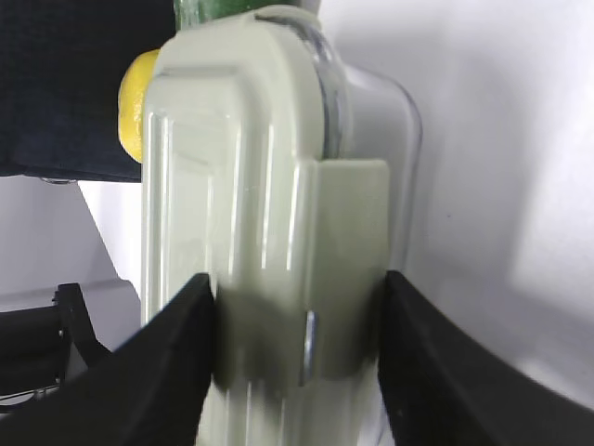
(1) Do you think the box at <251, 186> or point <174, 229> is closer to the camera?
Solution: the box at <251, 186>
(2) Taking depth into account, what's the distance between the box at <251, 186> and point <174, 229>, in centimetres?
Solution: 5.3 cm
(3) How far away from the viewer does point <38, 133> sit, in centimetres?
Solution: 26.4 cm
